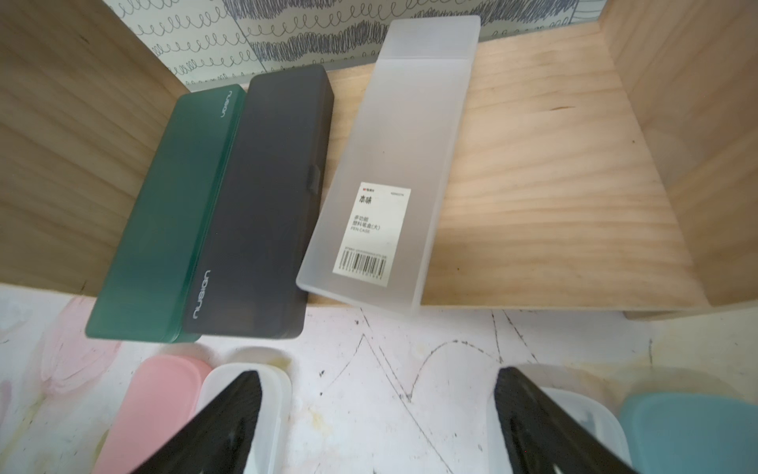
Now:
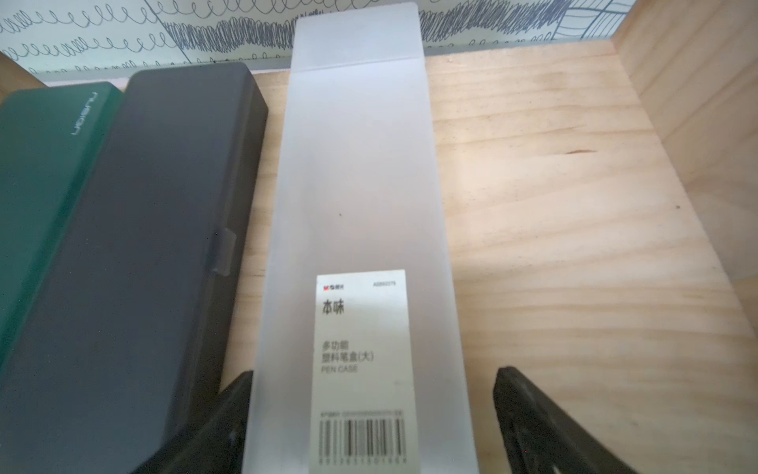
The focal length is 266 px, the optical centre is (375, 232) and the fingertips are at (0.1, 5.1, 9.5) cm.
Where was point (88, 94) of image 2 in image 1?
[227, 92]
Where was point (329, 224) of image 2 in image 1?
[378, 158]
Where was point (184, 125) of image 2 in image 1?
[287, 107]
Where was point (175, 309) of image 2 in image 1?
[291, 207]
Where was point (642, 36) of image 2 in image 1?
[616, 17]
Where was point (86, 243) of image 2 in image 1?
[238, 175]
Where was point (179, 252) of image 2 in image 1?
[290, 178]
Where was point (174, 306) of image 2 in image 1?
[290, 206]
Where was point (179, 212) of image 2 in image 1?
[289, 157]
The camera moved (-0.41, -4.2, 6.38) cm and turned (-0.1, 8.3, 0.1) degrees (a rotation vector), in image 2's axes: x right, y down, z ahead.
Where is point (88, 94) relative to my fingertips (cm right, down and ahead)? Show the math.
Match in image 1: (227, 92)
Lens distortion: small
With the camera's turn undone = (227, 92) rotated by (0.1, -8.3, -0.1) degrees = (171, 78)
Disparity in x = 171 - 88 = 83 px
Pixels from centre = 171 - 375 = -204 px
Depth = (focal length * move right - pixels from centre * move ahead) / disparity = (266 * (-0.41) - (-204) * 6.38) / 83 = (-109.06 - (-1301.52)) / 83 = 1192.46 / 83 = 14.4 cm
Right of the camera ≈ -15.6 cm
Down from the camera ≈ -6.9 cm
From the fingertips = (right, down, depth) - fingertips = (-15.6, -6.9, 14.4) - (0.1, 5.1, 9.5) = (-15.7, -12.0, 4.9) cm
If I closed now, would that point be between the fingertips? no
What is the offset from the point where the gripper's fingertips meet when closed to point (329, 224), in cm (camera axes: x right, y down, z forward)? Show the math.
Match in image 1: (378, 158)
Lens distortion: small, but non-square pixels can throw off triangulation
Depth ≈ 10.6 cm
Right of the camera = (x - centre x) * depth / focal length = (329 - 375) * 10.6 / 266 = -1.8 cm
Down from the camera = (y - centre y) * depth / focal length = (224 - 232) * 10.6 / 266 = -0.3 cm
From the fingertips = (right, down, depth) - fingertips = (-1.8, -0.3, 10.6) - (0.1, 5.1, 9.5) = (-1.9, -5.4, 1.1) cm
If I closed now, would that point be between the fingertips? no
